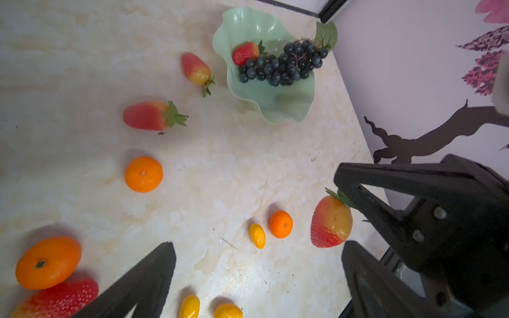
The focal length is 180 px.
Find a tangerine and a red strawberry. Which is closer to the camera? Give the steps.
Tangerine: pixel (144, 171), depth ~ 22.0 cm
Red strawberry: pixel (331, 222), depth ~ 15.4 cm
Depths: 15.4 < 22.0
Answer: red strawberry
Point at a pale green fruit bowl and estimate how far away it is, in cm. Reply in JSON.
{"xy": [281, 103], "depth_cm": 39.8}
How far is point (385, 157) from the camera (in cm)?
60.4
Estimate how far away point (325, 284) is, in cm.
35.9
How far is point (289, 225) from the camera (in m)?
0.310
